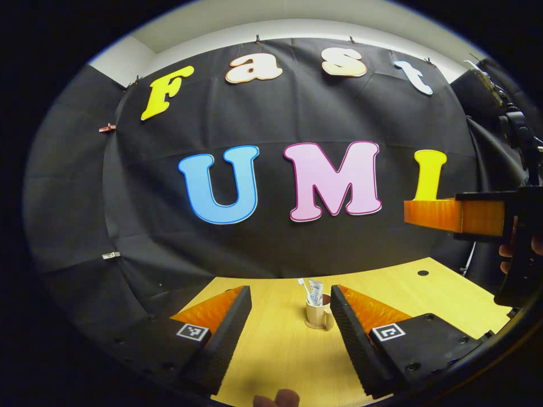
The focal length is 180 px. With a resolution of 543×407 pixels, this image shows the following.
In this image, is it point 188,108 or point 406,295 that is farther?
point 188,108

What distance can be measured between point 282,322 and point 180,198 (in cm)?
64.3

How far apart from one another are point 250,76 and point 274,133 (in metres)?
0.35

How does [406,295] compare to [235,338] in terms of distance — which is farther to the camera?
[406,295]

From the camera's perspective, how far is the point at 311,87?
0.58m

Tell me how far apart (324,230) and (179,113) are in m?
0.85

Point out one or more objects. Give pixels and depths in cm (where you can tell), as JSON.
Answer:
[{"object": "wooden desktop", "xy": [281, 350]}, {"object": "white toothbrush", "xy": [303, 286]}, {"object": "beige cup", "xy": [318, 315], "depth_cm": 41.5}]

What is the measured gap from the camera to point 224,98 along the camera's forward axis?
61.8 centimetres

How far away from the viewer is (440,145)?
0.49 m

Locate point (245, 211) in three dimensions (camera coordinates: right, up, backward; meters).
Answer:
(-0.095, -0.034, -0.657)

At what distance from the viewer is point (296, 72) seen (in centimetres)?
57.6

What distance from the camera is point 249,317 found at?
1.640 ft

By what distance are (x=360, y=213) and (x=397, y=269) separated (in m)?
0.40

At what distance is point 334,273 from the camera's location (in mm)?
725

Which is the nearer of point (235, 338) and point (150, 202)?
point (235, 338)

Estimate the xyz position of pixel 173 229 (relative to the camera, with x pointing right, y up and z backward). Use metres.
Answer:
(-0.432, -0.126, -0.702)

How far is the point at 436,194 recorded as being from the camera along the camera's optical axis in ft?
1.77

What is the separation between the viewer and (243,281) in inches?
30.80
